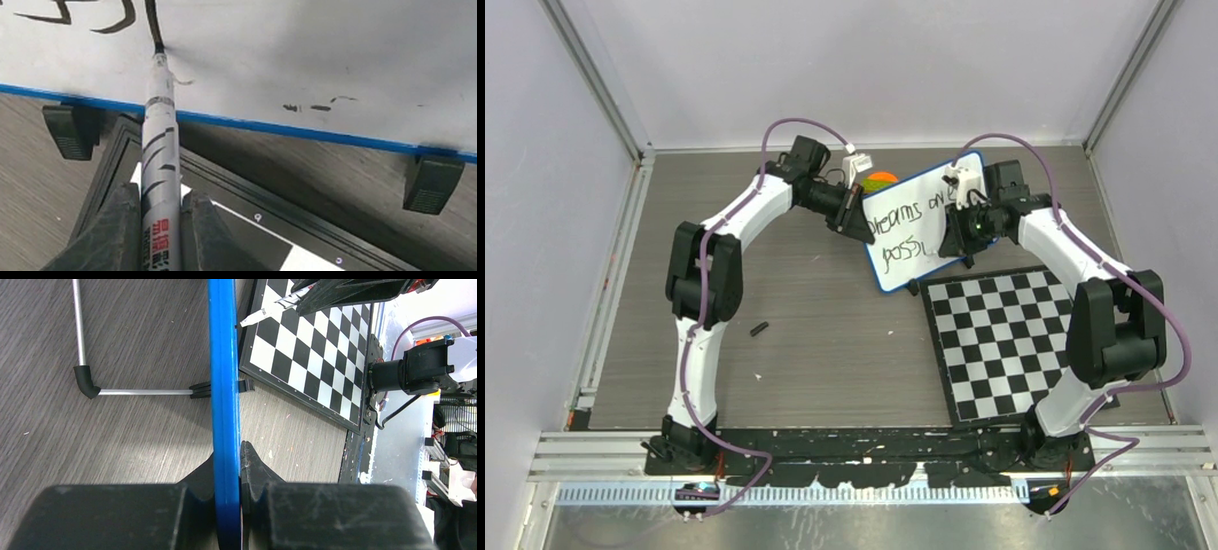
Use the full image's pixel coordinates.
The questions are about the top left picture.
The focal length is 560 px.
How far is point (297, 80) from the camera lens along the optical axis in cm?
17.5

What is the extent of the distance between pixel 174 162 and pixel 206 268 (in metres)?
0.053

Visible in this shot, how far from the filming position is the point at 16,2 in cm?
17.1

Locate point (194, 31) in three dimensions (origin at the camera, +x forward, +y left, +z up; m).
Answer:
(0.164, 0.013, 0.030)

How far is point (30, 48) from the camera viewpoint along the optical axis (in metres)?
0.196

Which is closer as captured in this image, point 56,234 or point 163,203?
point 163,203

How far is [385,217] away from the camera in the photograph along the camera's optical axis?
237 mm

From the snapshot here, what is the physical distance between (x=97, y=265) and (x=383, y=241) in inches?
6.75

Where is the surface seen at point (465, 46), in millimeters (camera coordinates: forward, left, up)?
(143, -55, 22)

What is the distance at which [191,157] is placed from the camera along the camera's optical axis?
0.737ft

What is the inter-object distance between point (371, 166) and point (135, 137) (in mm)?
97

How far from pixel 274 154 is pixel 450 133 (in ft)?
0.256

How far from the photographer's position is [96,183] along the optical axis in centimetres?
24.4

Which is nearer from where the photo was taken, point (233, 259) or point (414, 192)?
point (233, 259)

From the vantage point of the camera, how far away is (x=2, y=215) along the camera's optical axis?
27.5 cm

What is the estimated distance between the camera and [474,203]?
22.9 cm

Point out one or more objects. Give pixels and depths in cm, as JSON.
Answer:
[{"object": "marker", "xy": [158, 121], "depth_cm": 14.9}]

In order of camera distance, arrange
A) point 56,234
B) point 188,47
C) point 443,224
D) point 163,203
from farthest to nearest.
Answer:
point 56,234 > point 443,224 > point 188,47 > point 163,203
